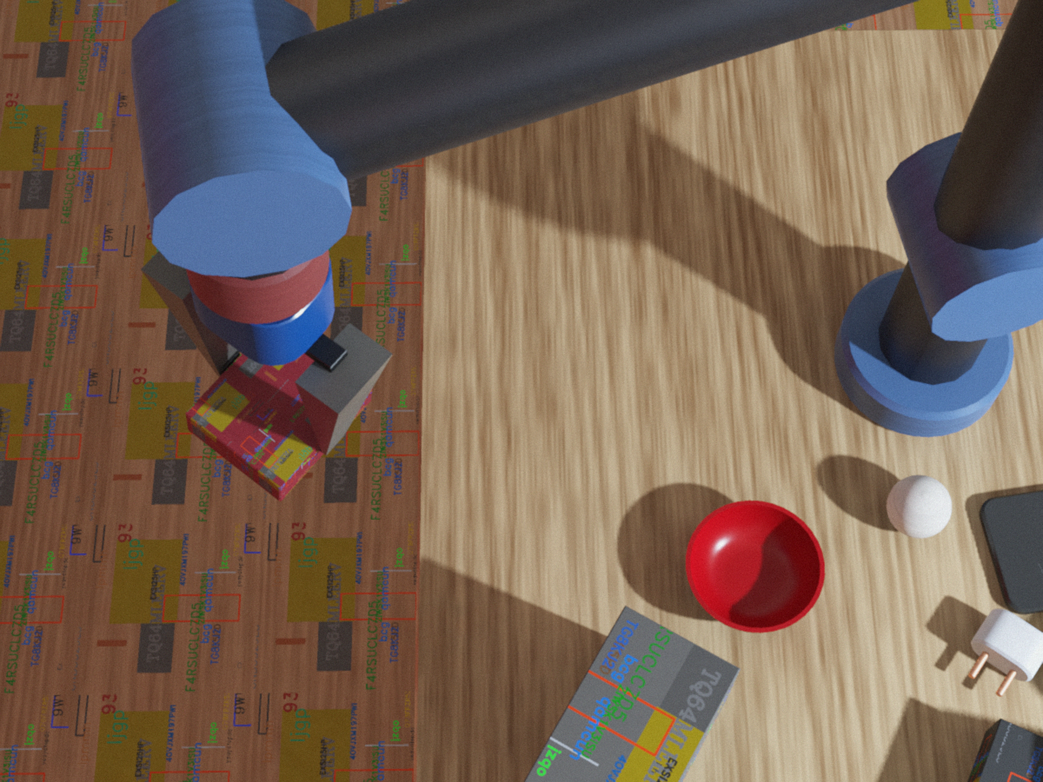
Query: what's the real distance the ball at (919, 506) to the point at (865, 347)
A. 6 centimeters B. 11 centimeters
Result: B. 11 centimeters
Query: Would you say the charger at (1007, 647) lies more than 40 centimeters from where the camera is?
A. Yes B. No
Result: A. Yes
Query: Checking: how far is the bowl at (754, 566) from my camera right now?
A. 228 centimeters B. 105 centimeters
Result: B. 105 centimeters
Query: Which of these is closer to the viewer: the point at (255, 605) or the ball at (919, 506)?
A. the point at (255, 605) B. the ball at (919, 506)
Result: B. the ball at (919, 506)
